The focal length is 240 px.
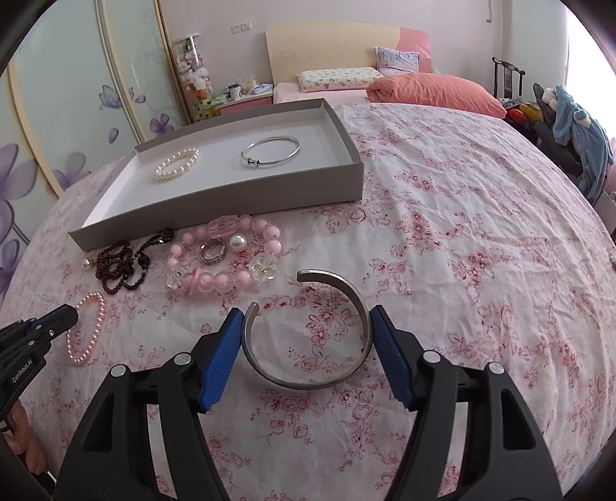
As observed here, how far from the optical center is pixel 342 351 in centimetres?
11.4

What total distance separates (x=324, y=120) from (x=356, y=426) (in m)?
0.324

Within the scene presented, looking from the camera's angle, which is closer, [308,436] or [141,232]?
[308,436]

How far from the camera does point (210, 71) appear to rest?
61.09 inches

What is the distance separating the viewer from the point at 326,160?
22.7 centimetres

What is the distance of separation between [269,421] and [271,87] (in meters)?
2.116

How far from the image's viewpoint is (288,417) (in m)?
0.094

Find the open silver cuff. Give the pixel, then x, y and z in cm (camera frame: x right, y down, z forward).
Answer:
(346, 292), at (2.1, 2.3, 12.8)

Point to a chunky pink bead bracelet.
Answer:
(227,254)

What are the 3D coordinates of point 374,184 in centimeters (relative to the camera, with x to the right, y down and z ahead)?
(5.9, -5.7, 19.8)

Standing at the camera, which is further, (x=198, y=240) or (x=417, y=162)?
(x=417, y=162)

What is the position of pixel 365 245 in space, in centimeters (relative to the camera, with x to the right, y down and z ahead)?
(3.8, -0.3, 15.6)

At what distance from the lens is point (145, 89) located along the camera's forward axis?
1121 mm

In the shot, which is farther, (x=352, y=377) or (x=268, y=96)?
(x=268, y=96)

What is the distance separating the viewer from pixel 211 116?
1731 mm

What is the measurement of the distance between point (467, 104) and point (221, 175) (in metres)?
1.212

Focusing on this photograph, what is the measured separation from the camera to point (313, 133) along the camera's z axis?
27.3cm

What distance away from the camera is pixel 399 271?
140mm

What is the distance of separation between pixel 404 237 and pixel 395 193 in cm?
4.9
